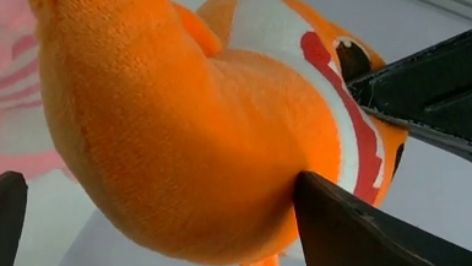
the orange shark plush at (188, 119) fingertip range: 0.037 meters
